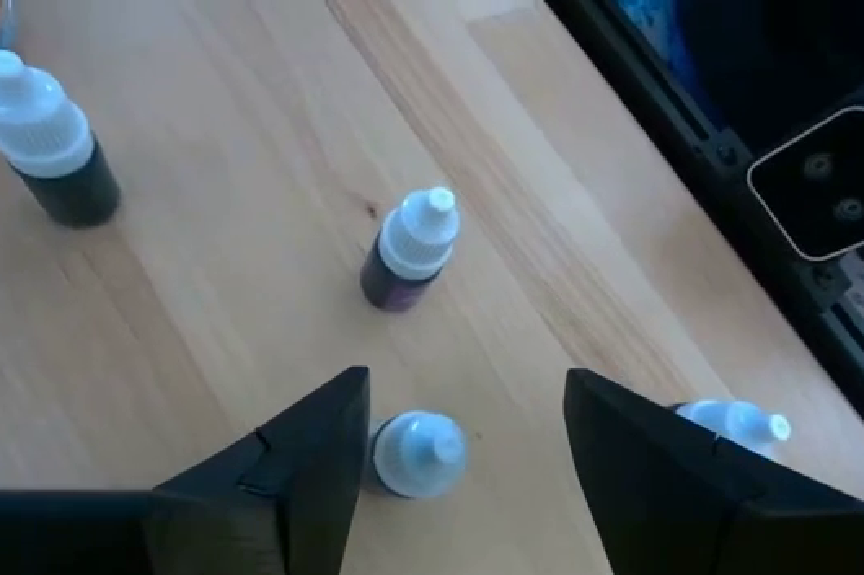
Operator: Is the white-capped dropper bottle at pixel <409, 253>'s width under 38mm? True or false?
Robot: true
